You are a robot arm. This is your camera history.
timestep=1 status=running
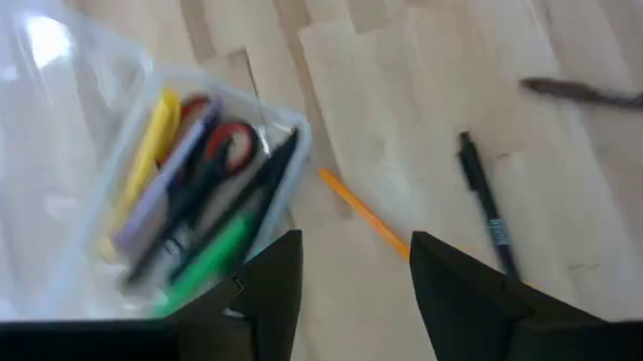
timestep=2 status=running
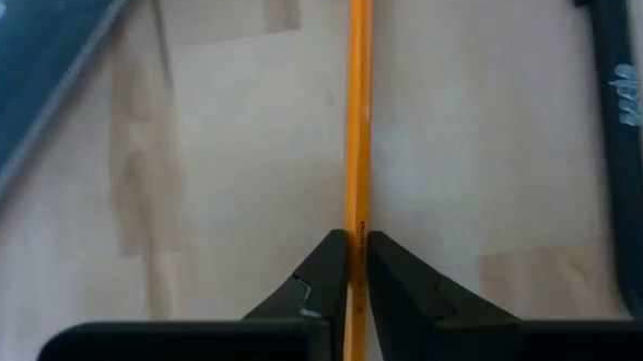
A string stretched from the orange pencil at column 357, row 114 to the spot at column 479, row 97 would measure 40 mm.
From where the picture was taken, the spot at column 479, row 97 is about 112 mm away.
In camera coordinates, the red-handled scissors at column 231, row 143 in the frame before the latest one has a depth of 271 mm.
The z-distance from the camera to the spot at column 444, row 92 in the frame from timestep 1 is 264 mm.
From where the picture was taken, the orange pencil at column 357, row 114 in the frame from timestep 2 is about 109 mm away.
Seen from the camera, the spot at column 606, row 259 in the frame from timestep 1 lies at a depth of 237 mm.
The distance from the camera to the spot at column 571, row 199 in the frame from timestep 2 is 110 mm.
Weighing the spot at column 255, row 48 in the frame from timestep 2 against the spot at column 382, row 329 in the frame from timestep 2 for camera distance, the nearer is the spot at column 382, row 329 in the frame from timestep 2.
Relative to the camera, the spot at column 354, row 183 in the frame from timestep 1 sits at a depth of 263 mm.
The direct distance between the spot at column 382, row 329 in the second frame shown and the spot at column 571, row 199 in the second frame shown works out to 76 mm.
